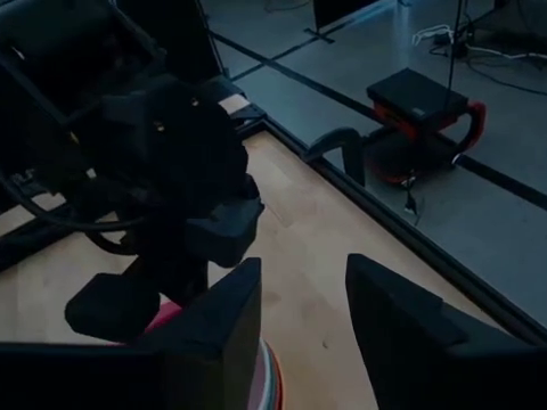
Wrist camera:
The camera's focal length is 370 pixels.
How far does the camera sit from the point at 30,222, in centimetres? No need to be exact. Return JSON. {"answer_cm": 68}
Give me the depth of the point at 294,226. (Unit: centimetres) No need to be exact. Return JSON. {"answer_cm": 55}
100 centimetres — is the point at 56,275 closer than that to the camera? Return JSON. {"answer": true}
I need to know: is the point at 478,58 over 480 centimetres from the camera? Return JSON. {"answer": false}
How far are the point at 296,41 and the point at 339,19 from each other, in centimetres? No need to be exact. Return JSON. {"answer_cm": 40}
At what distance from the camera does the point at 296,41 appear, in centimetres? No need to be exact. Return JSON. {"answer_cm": 297}
